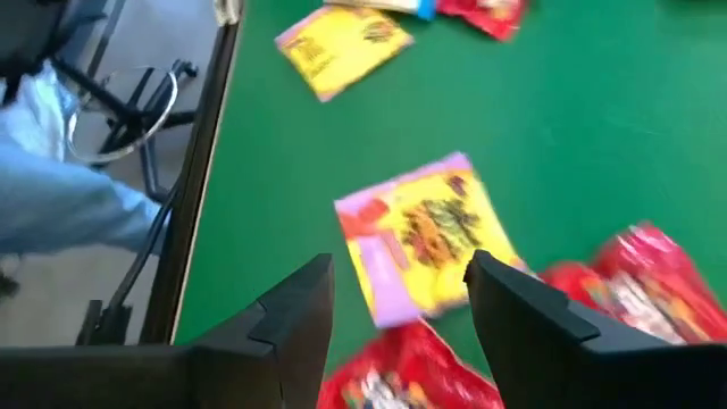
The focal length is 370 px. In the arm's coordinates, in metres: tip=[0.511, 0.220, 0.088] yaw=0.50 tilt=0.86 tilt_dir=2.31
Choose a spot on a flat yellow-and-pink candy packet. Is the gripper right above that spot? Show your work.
Flat yellow-and-pink candy packet: pixel (423, 238)
Where the gripper would land: (436, 317)
Offset right in the picture ≈ -0.003 m
Offset up in the picture ≈ 0.040 m
Picture right, in the arm's axes = (cos(yaw), sin(yaw)) = (cos(0.50), sin(0.50)) = (0.878, 0.479)
Picture up, in the arm's axes = (-sin(yaw), cos(yaw)) = (-0.479, 0.878)
Move = offset right × picture right + offset up × picture up = -0.003 × (0.878, 0.479) + 0.040 × (-0.479, 0.878) = (-0.022, 0.034) m
Target = tip + move = (0.511, 0.220) + (-0.022, 0.034) = (0.489, 0.254) m
Distance to move = √((-0.022)² + 0.034²) = 0.040 m
Lined up (within 0.02 m)? 0.040 ≥ 0.02, so no
